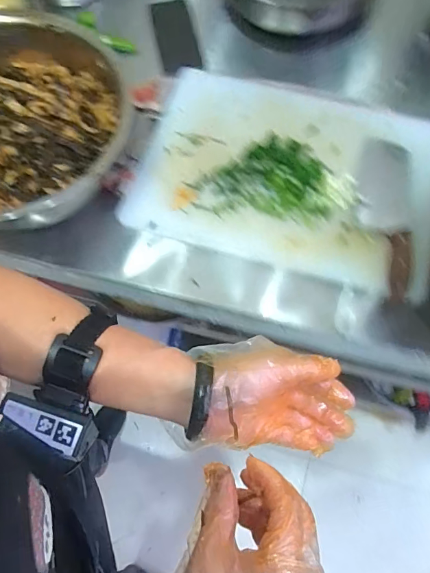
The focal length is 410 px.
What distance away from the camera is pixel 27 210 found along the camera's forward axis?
1.791 feet

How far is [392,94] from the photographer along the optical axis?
812 mm

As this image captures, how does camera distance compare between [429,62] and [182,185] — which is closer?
[182,185]

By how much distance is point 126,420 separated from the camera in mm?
1250

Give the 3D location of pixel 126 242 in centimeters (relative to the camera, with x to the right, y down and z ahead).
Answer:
(-13.8, -6.0, 65.4)

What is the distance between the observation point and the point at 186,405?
0.963 feet

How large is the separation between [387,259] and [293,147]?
23.1 cm

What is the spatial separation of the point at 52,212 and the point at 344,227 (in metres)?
0.418

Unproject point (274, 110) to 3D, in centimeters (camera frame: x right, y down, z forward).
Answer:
(9.6, -27.4, 71.3)

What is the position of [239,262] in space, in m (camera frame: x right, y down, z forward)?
(0.034, -0.027, 0.602)

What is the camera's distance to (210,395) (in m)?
0.278

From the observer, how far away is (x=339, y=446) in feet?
4.044

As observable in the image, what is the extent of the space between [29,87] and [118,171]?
159 mm

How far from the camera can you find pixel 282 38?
82.5 centimetres

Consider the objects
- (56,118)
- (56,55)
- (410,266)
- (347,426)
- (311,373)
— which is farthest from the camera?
(56,55)

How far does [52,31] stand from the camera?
0.704m

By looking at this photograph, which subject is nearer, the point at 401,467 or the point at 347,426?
the point at 347,426

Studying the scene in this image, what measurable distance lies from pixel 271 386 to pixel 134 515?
1067 millimetres

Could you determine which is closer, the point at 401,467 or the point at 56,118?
the point at 56,118

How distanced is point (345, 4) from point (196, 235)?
459mm

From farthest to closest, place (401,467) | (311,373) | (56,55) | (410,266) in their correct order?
(401,467) > (56,55) > (410,266) > (311,373)

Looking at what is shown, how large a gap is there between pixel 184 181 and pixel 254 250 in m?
0.162

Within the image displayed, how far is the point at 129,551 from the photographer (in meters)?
1.057
